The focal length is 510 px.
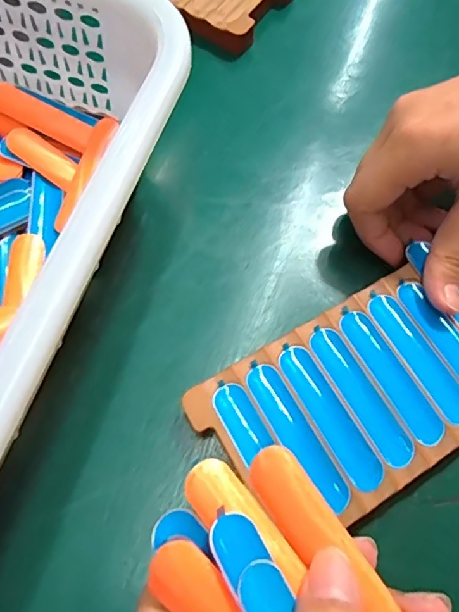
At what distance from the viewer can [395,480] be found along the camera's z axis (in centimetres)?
20.1

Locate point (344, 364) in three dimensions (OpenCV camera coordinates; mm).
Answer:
(49, 25, 217)

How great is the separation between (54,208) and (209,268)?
0.082 m

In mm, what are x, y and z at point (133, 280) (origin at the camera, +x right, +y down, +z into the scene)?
(-45, -12, 241)

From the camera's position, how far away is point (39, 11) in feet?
0.738

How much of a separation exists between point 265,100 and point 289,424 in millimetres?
185

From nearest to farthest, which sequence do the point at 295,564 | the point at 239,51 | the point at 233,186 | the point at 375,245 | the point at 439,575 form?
the point at 295,564 → the point at 439,575 → the point at 375,245 → the point at 233,186 → the point at 239,51

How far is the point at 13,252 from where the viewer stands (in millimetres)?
244

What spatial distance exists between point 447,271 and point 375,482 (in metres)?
0.094

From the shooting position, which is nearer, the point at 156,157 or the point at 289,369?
the point at 289,369

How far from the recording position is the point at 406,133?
19.8 cm

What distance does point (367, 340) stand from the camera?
220 mm

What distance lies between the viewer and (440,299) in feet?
0.714

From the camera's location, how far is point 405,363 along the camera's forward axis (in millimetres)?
218

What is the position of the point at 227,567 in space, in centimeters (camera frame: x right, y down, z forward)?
(0.0, 7.0, 14.5)

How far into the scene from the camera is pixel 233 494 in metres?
0.157

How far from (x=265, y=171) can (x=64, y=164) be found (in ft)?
0.341

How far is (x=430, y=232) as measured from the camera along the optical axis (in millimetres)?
244

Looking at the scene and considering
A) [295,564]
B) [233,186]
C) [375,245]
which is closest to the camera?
[295,564]

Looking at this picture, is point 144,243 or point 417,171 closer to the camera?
point 417,171

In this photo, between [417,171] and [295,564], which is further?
[417,171]

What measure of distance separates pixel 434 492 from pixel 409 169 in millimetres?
135

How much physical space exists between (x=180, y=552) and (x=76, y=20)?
0.217m
